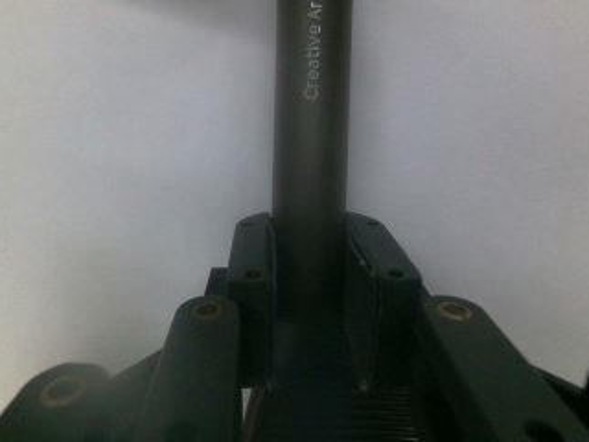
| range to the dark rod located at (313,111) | 8 cm |
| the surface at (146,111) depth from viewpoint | 12 cm |
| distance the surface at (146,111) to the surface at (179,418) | 9 cm |
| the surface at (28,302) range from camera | 12 cm |
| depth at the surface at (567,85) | 11 cm |
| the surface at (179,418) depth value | 5 cm |
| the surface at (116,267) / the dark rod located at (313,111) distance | 8 cm |
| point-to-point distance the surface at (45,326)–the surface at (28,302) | 1 cm |
